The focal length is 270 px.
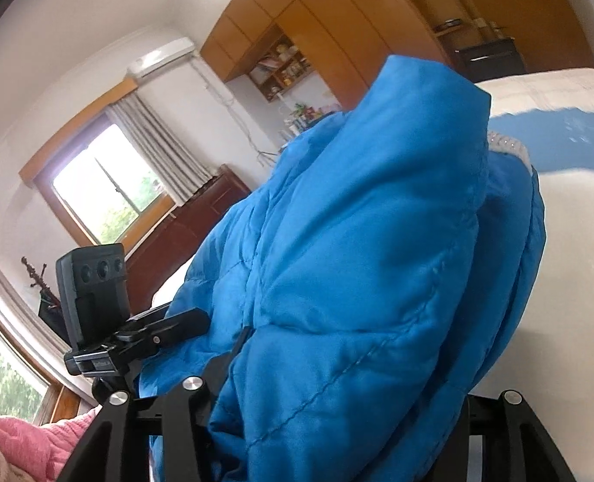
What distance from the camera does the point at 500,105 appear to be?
460mm

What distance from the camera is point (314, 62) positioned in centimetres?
196.1

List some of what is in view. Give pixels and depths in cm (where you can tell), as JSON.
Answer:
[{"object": "window", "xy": [107, 185]}, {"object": "dark dresser", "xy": [185, 233], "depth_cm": 243.1}]

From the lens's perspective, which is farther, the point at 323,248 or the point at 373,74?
the point at 373,74

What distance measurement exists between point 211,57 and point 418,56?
2.26 metres

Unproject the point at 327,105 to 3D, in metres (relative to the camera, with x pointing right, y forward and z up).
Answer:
(0.341, 2.872, 1.632)

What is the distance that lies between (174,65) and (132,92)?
0.60 m

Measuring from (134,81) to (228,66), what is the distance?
1.06m

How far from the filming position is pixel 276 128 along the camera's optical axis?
3087mm

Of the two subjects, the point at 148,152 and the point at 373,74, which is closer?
the point at 373,74

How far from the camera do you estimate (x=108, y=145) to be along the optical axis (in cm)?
213.6

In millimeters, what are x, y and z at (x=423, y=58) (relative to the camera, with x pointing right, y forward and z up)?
(863, 1407, 1338)

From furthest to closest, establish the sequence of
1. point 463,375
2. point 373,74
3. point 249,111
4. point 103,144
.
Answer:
point 249,111
point 103,144
point 373,74
point 463,375

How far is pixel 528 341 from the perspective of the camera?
0.432ft

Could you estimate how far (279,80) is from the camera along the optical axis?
2.74m

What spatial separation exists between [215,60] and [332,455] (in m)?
3.36

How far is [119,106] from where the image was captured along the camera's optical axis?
2008 millimetres

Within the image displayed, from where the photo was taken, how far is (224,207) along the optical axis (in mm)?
2634
